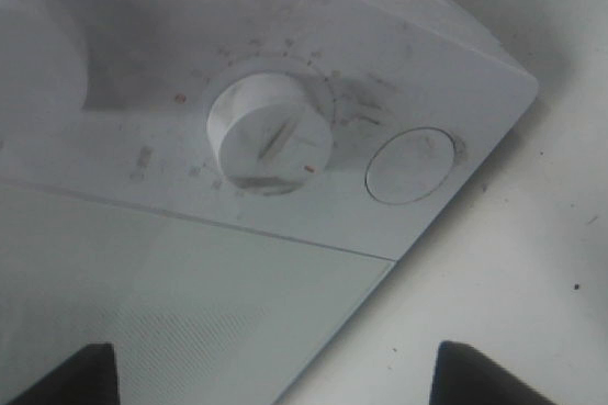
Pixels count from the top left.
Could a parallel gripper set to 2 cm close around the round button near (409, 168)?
no
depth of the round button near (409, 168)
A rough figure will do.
~8 in
